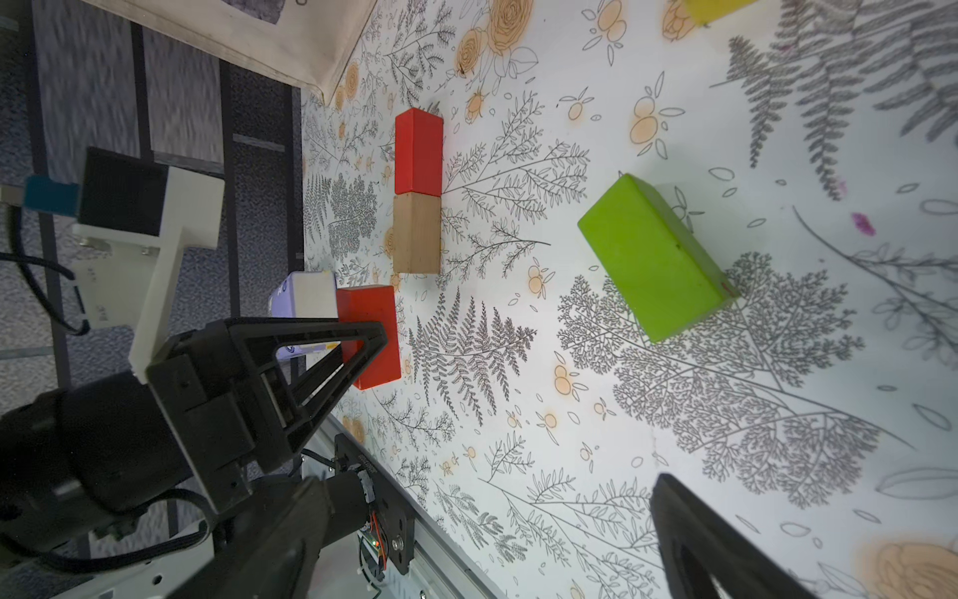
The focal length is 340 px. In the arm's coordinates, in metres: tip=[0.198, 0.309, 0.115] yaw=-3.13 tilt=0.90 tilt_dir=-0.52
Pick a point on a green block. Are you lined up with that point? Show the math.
Green block: at (670, 281)
Spot straight below the gripper: (645, 404)
Gap right in the image: about 0.020 m
Gap up in the image: about 0.057 m
Image right, in the arm's axes = (cos(yaw), sin(yaw)) = (cos(-3.13), sin(-3.13)) = (-1.000, -0.012)
Image up, in the arm's axes = (-sin(yaw), cos(yaw)) = (0.012, -1.000)
Move = gap right * image right + gap up * image up = 0.020 * (-1.000, -0.012) + 0.057 * (0.012, -1.000) = (-0.019, -0.057) m
Target = tip + move = (0.198, 0.309) + (-0.019, -0.057) = (0.179, 0.252) m
Length of the move = sqrt((-0.019)^2 + (-0.057)^2) = 0.060 m
Lined up (within 0.02 m)? 0.060 >= 0.02, so no
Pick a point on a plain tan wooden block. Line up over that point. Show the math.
Plain tan wooden block: at (417, 208)
Spot straight below the gripper: (645, 404)
Gap right in the image: about -0.168 m
Gap up in the image: about 0.111 m
Image right, in the arm's axes = (cos(yaw), sin(yaw)) = (cos(-3.13), sin(-3.13)) = (-1.000, -0.012)
Image up, in the arm's axes = (-sin(yaw), cos(yaw)) = (0.012, -1.000)
Move = gap right * image right + gap up * image up = -0.168 * (-1.000, -0.012) + 0.111 * (0.012, -1.000) = (0.169, -0.109) m
Target = tip + move = (0.198, 0.309) + (0.169, -0.109) = (0.367, 0.200) m
Length of the move = sqrt(0.169^2 + (-0.109)^2) = 0.201 m
Lined up to begin with (within 0.02 m)? 0.201 >= 0.02, so no
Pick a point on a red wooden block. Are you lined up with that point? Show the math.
Red wooden block: at (417, 126)
Spot straight below the gripper: (645, 404)
Gap right in the image: about -0.165 m
Gap up in the image: about 0.169 m
Image right, in the arm's axes = (cos(yaw), sin(yaw)) = (cos(-3.13), sin(-3.13)) = (-1.000, -0.012)
Image up, in the arm's axes = (-sin(yaw), cos(yaw)) = (0.012, -1.000)
Move = gap right * image right + gap up * image up = -0.165 * (-1.000, -0.012) + 0.169 * (0.012, -1.000) = (0.167, -0.167) m
Target = tip + move = (0.198, 0.309) + (0.167, -0.167) = (0.365, 0.142) m
Length of the move = sqrt(0.167^2 + (-0.167)^2) = 0.236 m
Lined up (within 0.02 m)? 0.236 >= 0.02, so no
